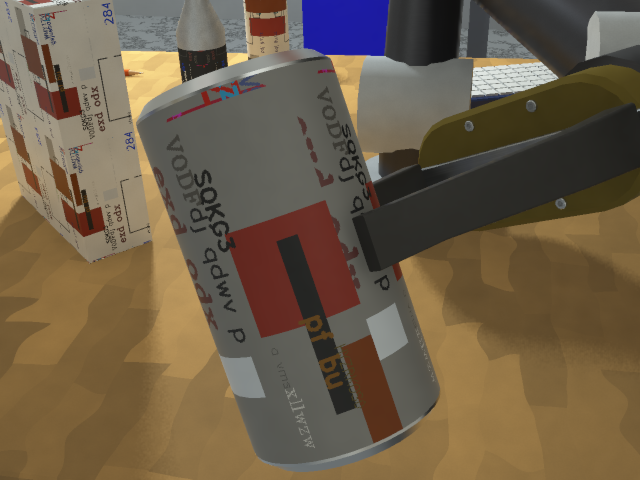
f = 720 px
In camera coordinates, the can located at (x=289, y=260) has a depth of 20.5 cm.
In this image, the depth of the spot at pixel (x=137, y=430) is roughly 43.7 cm.
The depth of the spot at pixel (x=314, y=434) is 21.1 cm.
